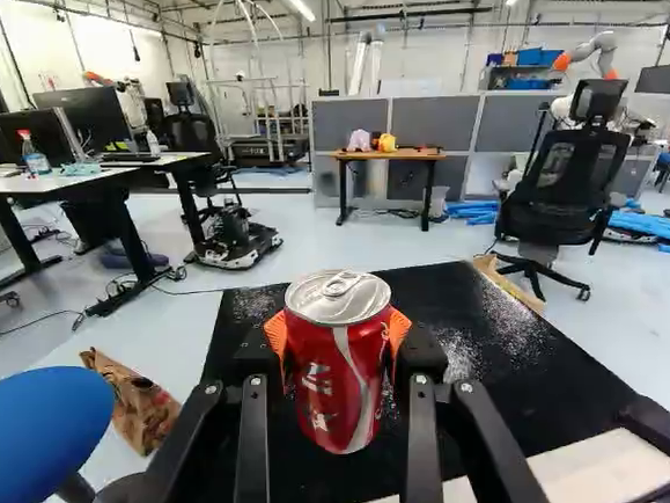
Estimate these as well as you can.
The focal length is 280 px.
What is the distance between the camera and the spot at pixel 178,350 (feet)? Reply in plain English.
=> Its depth is about 4.6 ft.
Looking at this photo, what's the depth of the spot at pixel 396,450 (feet)? Reply in plain English.
=> Roughly 0.8 ft.
How far does the spot at pixel 588,29 lie from the point of view of this shot (feet)? Reply in plain English.
=> The spot at pixel 588,29 sits about 19.9 ft away.
If you stretched a string from the spot at pixel 170,210 straight to the spot at pixel 643,276, how long would it be (feet)? Reply in plain English.
=> 15.7 ft or so.
hey which is further back, the spot at pixel 578,277 or the spot at pixel 170,210
Reply in plain English.
=> The spot at pixel 170,210 is farther.
